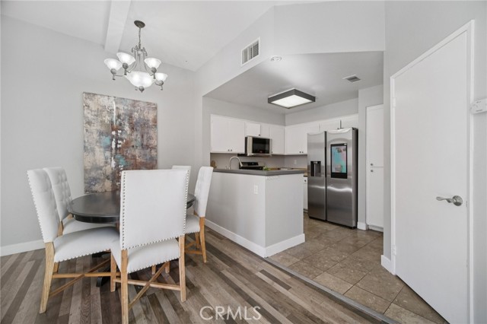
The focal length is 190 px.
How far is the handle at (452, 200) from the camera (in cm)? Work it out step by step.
Edges: (436, 196), (462, 204)
True size ≈ 19.3 cm
Apparent size = √((462 − 436)² + (204 − 196)²) = 27 px
Depth = focal length × true size / apparent size = 190 × 19.3 / 27 = 135.8 cm
